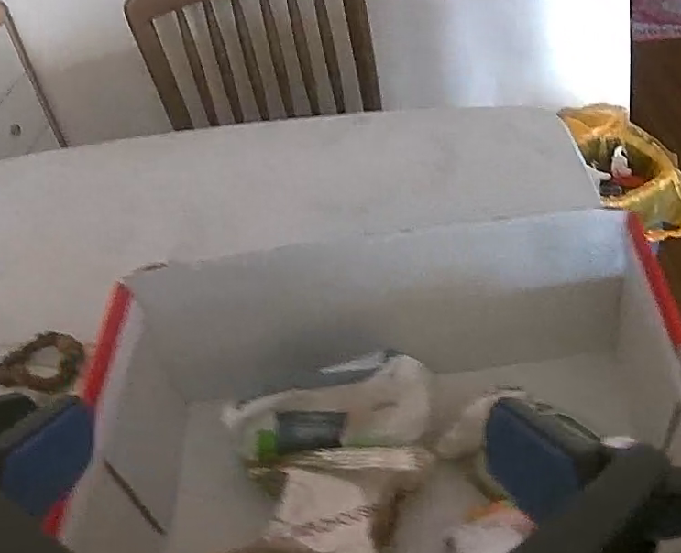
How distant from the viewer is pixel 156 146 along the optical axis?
2.261 feet

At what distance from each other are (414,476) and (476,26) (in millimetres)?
1122

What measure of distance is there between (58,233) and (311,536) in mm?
432

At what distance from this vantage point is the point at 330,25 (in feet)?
3.980

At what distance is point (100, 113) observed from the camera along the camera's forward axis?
145.2cm

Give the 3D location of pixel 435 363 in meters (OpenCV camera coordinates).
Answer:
(0.056, 0.052, 0.398)

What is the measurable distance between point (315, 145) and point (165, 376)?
30.6 centimetres

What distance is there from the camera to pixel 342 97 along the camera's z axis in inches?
51.12

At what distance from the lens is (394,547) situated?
326 mm

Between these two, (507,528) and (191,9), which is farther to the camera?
(191,9)

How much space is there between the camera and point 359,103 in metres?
1.305

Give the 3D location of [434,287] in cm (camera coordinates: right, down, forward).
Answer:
(5.0, 0.6, 36.2)

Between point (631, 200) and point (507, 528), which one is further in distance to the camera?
point (631, 200)

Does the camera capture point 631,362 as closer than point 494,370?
Yes

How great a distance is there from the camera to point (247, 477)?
377 mm

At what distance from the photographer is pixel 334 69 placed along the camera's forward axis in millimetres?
1262

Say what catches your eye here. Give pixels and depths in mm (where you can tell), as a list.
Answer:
- bead bracelet (39,360)
- table (308,190): 576 mm

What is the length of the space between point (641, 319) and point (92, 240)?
0.466m
